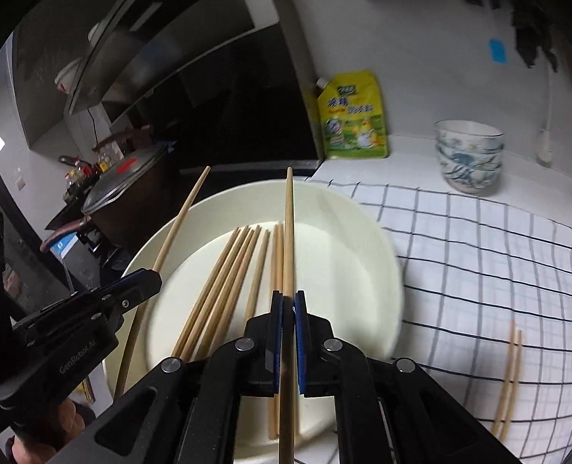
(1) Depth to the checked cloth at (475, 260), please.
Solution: 204 millimeters.
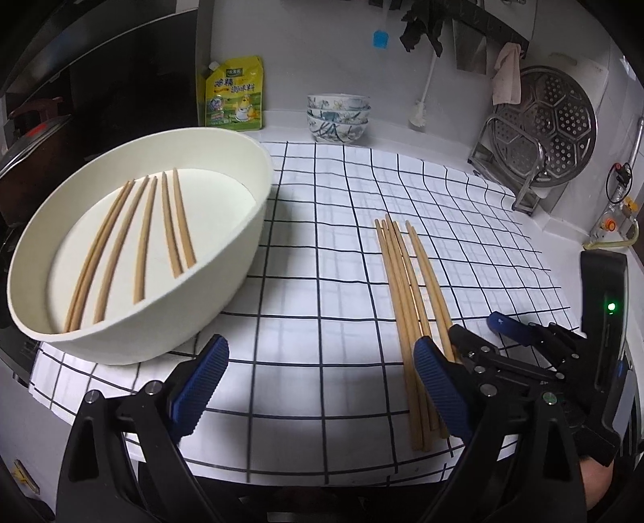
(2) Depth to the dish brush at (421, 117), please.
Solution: 461 millimeters.
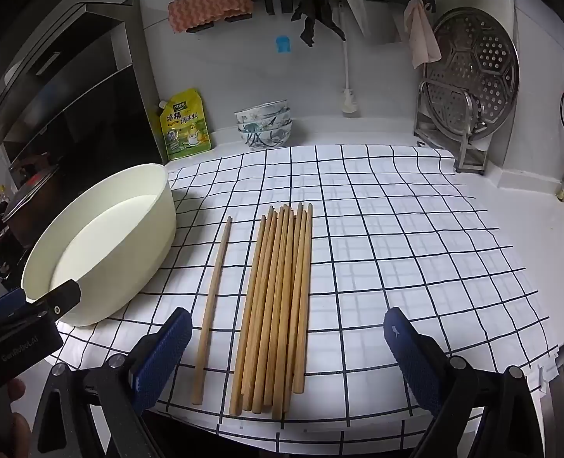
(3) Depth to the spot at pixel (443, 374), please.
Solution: 54 millimeters.
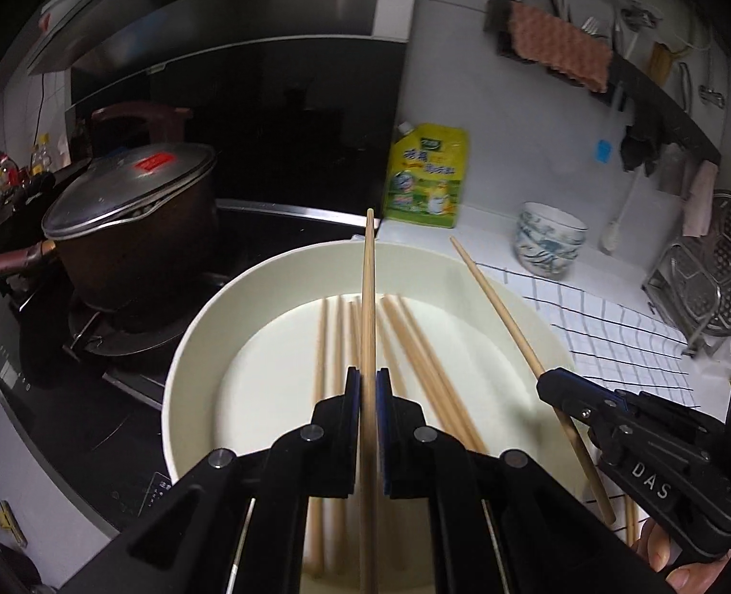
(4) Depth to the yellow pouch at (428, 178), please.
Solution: 458 millimeters.
